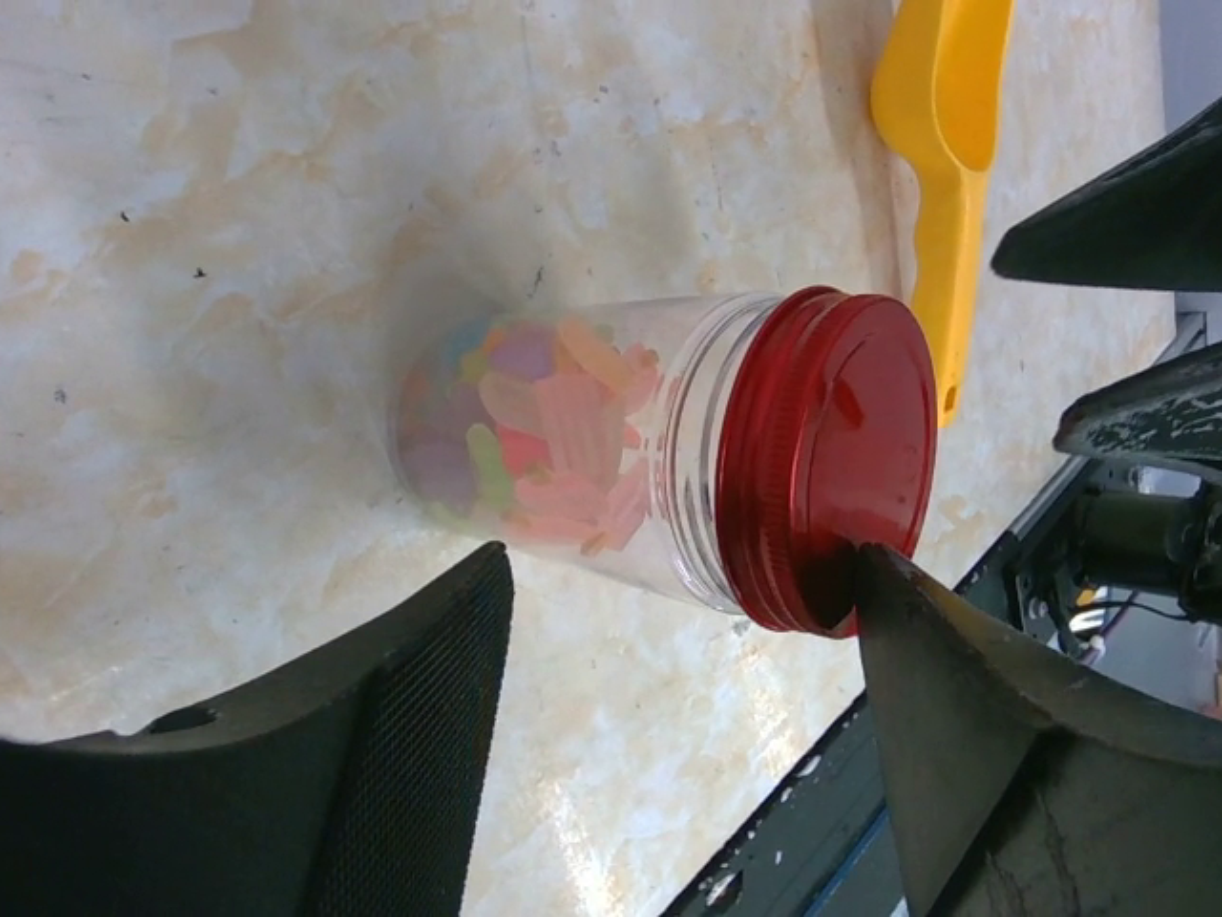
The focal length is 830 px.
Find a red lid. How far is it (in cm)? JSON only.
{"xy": [823, 463], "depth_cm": 13.9}
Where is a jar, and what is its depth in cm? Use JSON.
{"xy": [673, 440], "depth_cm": 14.7}
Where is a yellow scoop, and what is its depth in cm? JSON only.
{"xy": [936, 77], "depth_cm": 31.3}
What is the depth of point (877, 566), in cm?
13.4
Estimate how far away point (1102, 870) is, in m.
0.063
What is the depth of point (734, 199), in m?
0.302
